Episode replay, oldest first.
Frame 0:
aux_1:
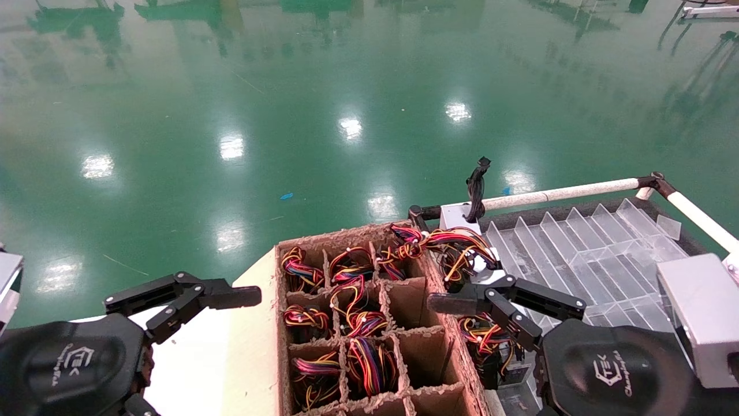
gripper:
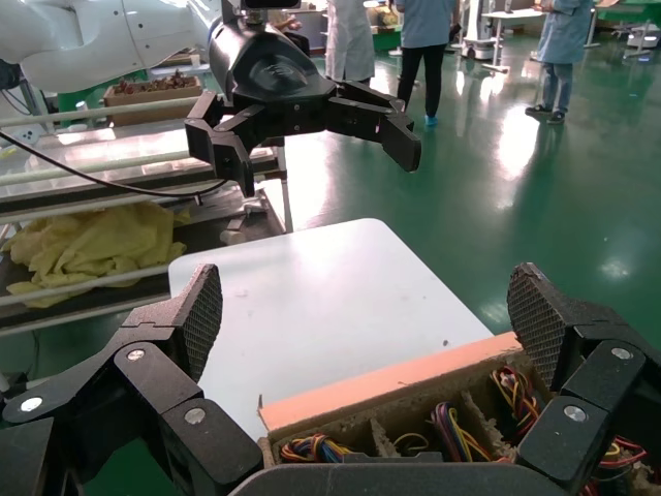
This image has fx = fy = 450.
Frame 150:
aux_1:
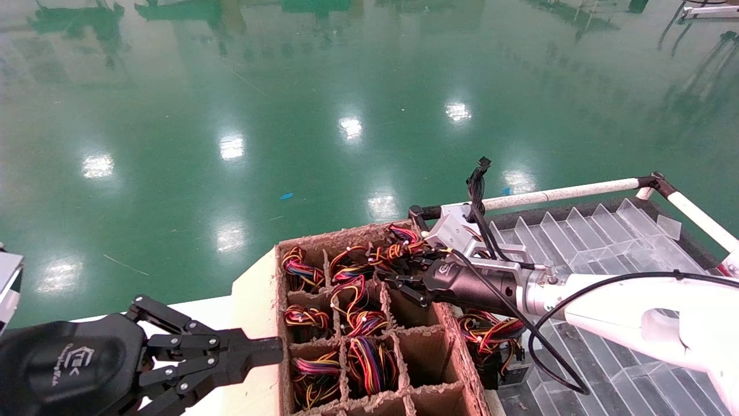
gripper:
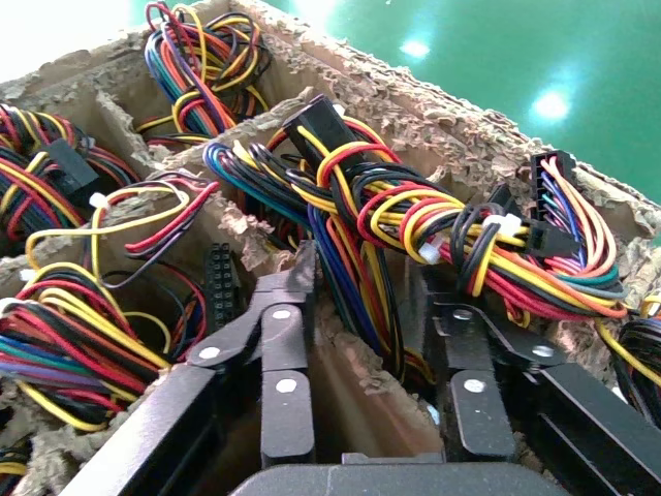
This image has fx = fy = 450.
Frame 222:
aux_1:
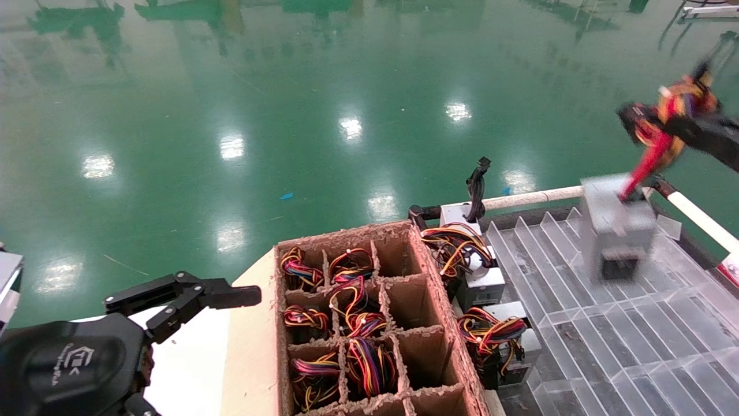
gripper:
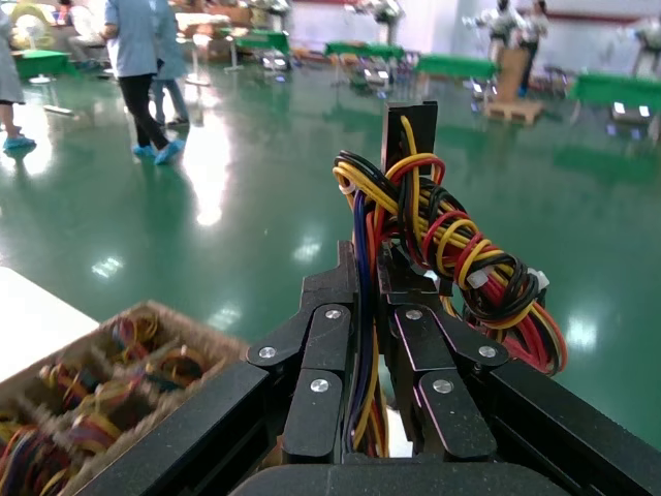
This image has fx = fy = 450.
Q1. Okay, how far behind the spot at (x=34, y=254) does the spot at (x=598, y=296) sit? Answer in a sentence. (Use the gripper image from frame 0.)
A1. Taking the spot at (x=34, y=254) as the reference, the spot at (x=598, y=296) is farther away by 34.1 cm.

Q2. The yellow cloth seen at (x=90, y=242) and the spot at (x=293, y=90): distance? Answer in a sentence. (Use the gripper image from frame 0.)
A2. The segment joining the yellow cloth seen at (x=90, y=242) and the spot at (x=293, y=90) has a length of 143.9 cm.

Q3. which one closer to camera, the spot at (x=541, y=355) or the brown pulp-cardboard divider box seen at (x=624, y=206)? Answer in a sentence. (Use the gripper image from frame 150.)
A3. The spot at (x=541, y=355) and the brown pulp-cardboard divider box seen at (x=624, y=206) differ in depth, and the closer of them is the spot at (x=541, y=355).

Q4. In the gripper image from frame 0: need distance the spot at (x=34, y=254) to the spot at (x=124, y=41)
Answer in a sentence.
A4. Measured point to point, the spot at (x=34, y=254) and the spot at (x=124, y=41) are 144.2 cm apart.

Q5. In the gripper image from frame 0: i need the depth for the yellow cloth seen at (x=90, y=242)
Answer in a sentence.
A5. The image puts the yellow cloth seen at (x=90, y=242) at a depth of 152.6 cm.

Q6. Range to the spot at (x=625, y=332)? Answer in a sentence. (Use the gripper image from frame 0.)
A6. The distance between the camera and the spot at (x=625, y=332) comes out to 10.7 cm.

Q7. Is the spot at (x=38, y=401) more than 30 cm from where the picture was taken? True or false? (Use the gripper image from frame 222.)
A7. True.

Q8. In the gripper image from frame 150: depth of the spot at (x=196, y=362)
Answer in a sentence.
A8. The depth of the spot at (x=196, y=362) is 9.1 cm.

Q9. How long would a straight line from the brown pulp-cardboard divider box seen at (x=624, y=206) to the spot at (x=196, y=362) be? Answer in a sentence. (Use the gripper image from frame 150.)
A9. The direct distance between the brown pulp-cardboard divider box seen at (x=624, y=206) and the spot at (x=196, y=362) works out to 15.9 cm.

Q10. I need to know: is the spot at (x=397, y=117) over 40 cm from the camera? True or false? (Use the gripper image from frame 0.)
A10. False.

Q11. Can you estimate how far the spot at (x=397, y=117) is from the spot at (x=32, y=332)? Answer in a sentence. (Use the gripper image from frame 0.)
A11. The estimated distance from the spot at (x=397, y=117) to the spot at (x=32, y=332) is 229.0 cm.

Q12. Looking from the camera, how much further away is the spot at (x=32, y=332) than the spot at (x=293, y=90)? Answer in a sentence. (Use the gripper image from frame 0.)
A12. Seen from the camera, the spot at (x=32, y=332) lies further off than the spot at (x=293, y=90) by about 172.2 cm.

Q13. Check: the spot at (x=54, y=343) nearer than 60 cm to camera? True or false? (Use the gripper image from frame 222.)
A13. False.

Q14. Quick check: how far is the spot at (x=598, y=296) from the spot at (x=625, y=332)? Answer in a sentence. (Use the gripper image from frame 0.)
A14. Between the spot at (x=598, y=296) and the spot at (x=625, y=332), the distance is 221.1 cm.

